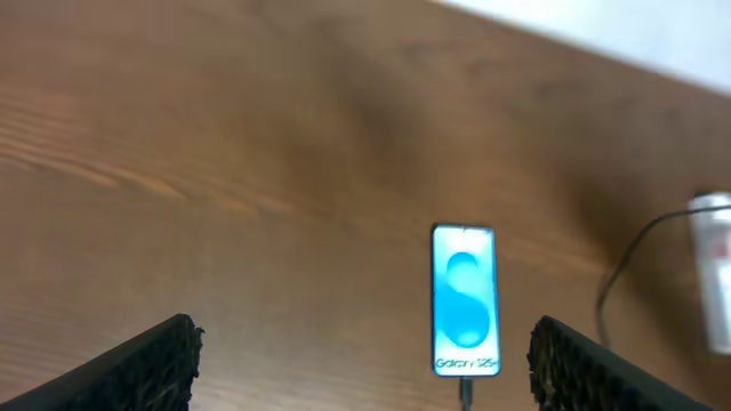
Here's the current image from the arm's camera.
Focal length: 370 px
(1) What's the distance to the phone at [465, 320] from the camera position in centimetres? Leave out the unit.
Solution: 39.7
(2) wondering how long the phone at [465, 320] is
Give it in centimetres. Leave out the unit.
Solution: 15.9
